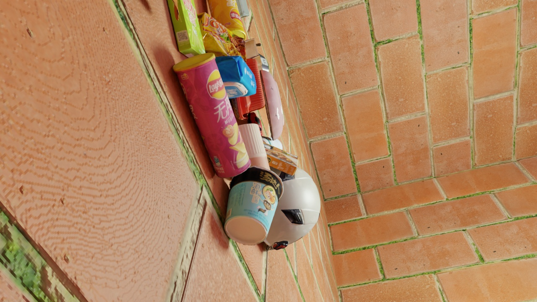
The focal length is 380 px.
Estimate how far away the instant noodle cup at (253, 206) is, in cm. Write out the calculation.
Opposite edges: (253, 166), (253, 245)
Actual size across the line of sight ≈ 14.8 cm
Size in pixels = 245 − 166 = 79 px
Distance = focal length × actual size ÷ size in pixels = 380 × 14.8 ÷ 79 = 71.2 cm
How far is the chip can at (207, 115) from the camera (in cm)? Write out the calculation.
Opposite edges: (191, 57), (239, 174)
Actual size across the line of sight ≈ 22.1 cm
Size in pixels = √((239 − 191)² + (174 − 57)²) = 126 px
Distance = focal length × actual size ÷ size in pixels = 380 × 22.1 ÷ 126 = 66.7 cm
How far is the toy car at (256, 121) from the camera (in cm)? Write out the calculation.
Opposite edges: (248, 113), (261, 135)
Actual size across the line of sight ≈ 7.7 cm
Size in pixels = √((261 − 248)² + (135 − 113)²) = 26 px
Distance = focal length × actual size ÷ size in pixels = 380 × 7.7 ÷ 26 = 112.5 cm
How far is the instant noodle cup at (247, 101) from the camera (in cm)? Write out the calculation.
Opposite edges: (246, 59), (254, 111)
Actual size across the line of sight ≈ 13.2 cm
Size in pixels = √((254 − 246)² + (111 − 59)²) = 53 px
Distance = focal length × actual size ÷ size in pixels = 380 × 13.2 ÷ 53 = 94.6 cm
